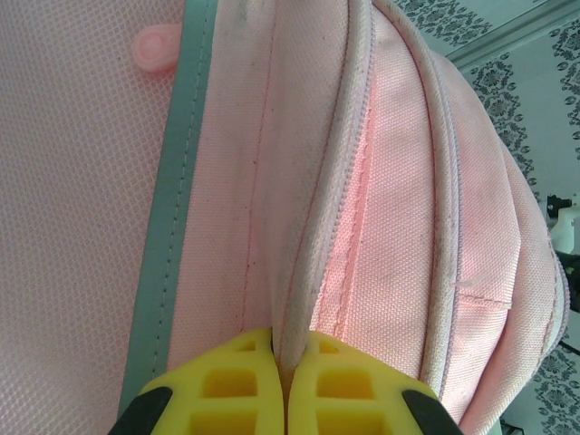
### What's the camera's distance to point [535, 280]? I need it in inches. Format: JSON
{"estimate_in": 4.7}

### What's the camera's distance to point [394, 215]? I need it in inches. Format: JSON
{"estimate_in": 3.9}

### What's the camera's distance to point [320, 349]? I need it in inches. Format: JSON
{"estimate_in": 3.1}

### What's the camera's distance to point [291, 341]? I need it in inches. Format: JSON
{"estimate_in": 2.9}

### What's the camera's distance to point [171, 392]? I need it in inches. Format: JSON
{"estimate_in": 2.5}

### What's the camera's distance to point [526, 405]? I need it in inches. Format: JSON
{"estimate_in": 26.3}

